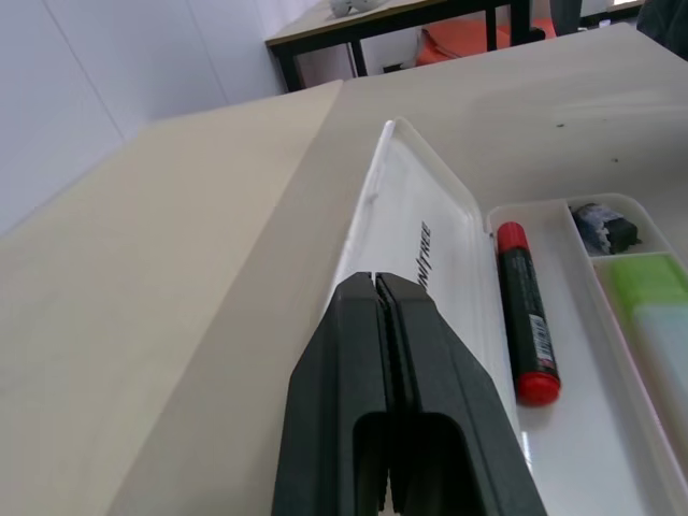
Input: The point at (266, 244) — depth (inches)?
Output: 13.1 in, roughly.
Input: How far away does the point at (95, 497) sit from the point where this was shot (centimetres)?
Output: Maybe 19.1 cm.
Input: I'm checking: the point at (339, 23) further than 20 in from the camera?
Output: yep
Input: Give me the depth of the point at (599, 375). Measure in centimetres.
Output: That's 17.5 cm.
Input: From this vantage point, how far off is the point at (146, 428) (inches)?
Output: Its depth is about 8.5 in.
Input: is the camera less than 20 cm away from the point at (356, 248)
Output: yep
